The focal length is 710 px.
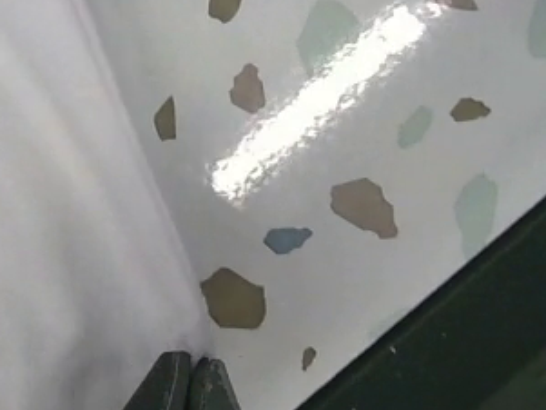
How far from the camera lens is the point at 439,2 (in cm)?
17.6

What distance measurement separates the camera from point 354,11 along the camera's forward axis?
172mm

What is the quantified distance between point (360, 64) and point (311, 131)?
0.020 m

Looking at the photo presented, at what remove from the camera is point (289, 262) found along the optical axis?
17.9cm

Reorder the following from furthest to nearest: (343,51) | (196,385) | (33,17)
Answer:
(343,51) → (33,17) → (196,385)

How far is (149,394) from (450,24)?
11.7cm

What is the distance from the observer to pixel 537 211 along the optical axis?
192 millimetres

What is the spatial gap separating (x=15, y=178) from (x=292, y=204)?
66 mm

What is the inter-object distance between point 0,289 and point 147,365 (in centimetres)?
4.0

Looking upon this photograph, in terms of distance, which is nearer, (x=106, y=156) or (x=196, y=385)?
(x=196, y=385)

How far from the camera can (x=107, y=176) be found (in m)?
0.161

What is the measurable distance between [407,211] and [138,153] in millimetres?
70

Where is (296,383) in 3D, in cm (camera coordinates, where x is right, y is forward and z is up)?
(0.6, 18.6, -4.7)

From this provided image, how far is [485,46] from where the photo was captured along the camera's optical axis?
181 mm

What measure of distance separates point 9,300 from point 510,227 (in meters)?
0.129

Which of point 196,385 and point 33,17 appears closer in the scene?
point 196,385

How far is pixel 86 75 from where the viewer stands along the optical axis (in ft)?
0.513

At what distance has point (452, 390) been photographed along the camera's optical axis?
0.193 meters

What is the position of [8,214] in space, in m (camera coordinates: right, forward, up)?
(-0.060, 0.157, -0.002)

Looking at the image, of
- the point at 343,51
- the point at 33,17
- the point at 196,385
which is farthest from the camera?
the point at 343,51

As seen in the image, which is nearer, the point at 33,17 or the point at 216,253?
the point at 33,17

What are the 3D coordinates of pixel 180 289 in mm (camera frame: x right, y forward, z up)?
(-23, 171, -21)

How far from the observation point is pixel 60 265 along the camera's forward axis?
16.1cm
